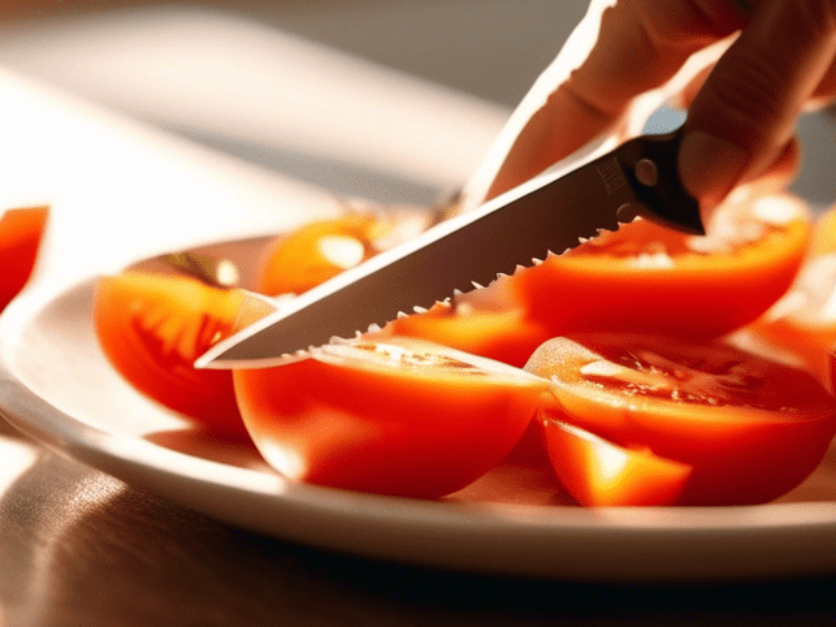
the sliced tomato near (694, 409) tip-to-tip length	0.07 m.
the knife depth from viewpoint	0.43 m.
